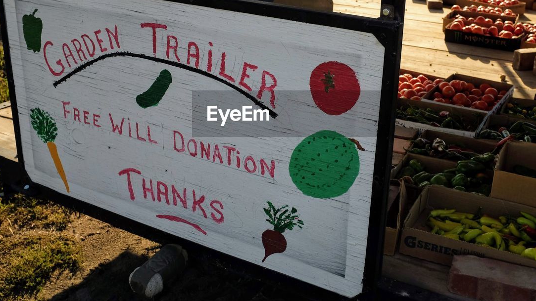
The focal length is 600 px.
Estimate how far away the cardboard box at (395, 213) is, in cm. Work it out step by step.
Edges: (400, 180), (390, 255)
Actual span ≈ 35.6 cm
Span in the image = √((400 - 390)² + (255 - 180)²) = 76 px
Distance from the camera = focal length · actual span / span in the image = 600 · 35.6 / 76 = 281.1 cm
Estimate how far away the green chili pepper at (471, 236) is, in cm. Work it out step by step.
Edges: (464, 241), (480, 229)
Actual span ≈ 8.6 cm
Span in the image = √((480 - 464)² + (241 - 229)²) = 20 px
Distance from the camera = focal length · actual span / span in the image = 600 · 8.6 / 20 = 258.0 cm
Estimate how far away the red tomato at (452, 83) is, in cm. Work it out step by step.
Edges: (439, 85), (463, 87)
Actual span ≈ 18.5 cm
Span in the image = √((463 - 439)² + (87 - 85)²) = 24 px
Distance from the camera = focal length · actual span / span in the image = 600 · 18.5 / 24 = 462.5 cm
